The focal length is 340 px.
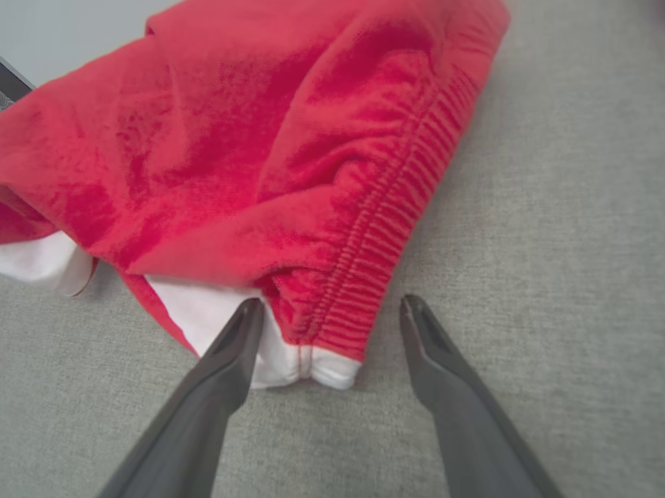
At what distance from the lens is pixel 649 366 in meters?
0.077

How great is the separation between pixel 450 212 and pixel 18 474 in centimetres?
22.7

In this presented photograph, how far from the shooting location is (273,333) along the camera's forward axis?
10.2cm

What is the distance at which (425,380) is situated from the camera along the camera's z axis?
80mm

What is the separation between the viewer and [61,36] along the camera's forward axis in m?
0.741

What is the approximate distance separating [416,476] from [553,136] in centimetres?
11.5

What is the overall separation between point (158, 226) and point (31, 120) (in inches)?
2.94

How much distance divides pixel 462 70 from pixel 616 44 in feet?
0.252

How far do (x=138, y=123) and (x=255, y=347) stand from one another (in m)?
0.098

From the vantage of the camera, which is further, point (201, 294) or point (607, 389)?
point (201, 294)

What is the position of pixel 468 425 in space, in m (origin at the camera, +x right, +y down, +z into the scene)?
(0.026, 0.034, 0.064)

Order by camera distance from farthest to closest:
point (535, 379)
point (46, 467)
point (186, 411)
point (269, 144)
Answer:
1. point (46, 467)
2. point (269, 144)
3. point (535, 379)
4. point (186, 411)

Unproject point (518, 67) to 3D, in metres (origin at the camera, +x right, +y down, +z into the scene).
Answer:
(0.074, -0.072, 0.141)

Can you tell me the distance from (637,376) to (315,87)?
107 mm

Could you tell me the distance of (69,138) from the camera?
0.138 m

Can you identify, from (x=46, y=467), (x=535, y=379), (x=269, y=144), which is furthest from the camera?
(x=46, y=467)

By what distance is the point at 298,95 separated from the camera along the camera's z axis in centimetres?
9.7

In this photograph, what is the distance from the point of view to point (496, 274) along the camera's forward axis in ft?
0.331

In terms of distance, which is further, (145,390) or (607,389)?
(145,390)

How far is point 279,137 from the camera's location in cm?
10.1

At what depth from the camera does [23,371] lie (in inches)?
6.89

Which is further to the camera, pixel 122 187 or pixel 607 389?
pixel 122 187

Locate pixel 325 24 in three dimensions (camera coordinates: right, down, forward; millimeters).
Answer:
(-2, -63, 101)
